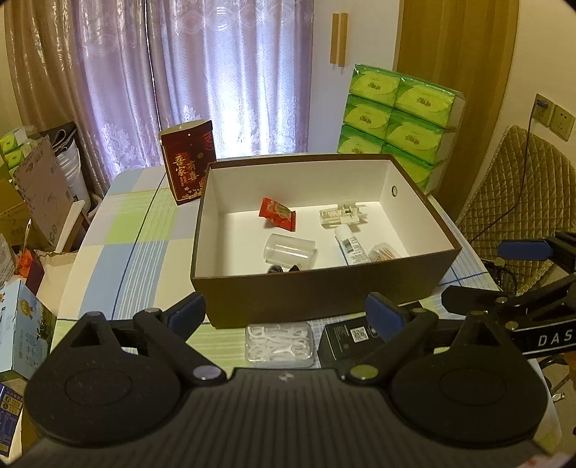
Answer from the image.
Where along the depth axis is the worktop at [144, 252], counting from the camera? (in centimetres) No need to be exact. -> 44 cm.
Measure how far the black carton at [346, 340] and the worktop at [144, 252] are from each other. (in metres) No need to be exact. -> 0.38 m.
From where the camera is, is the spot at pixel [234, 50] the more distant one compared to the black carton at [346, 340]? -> Yes.
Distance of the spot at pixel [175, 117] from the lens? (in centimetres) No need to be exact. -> 129 cm.
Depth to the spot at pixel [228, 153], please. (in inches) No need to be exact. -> 61 in.
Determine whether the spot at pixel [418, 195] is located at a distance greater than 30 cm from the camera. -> Yes.
